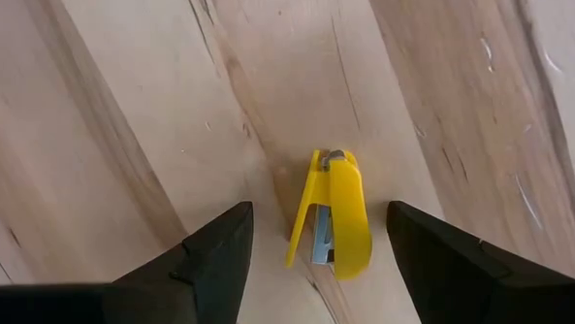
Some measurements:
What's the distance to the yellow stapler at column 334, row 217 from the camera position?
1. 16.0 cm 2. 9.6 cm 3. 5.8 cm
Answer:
2.
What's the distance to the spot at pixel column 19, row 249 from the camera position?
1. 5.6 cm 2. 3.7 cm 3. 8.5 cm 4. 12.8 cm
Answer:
4.
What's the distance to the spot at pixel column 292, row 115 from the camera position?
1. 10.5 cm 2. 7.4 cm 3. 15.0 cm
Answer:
1.
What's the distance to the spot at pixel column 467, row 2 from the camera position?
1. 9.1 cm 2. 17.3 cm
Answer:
1.
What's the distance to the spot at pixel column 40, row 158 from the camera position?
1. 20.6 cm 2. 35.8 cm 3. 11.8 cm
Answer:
3.
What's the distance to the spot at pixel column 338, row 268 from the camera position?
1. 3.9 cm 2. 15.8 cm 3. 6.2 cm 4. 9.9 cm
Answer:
4.
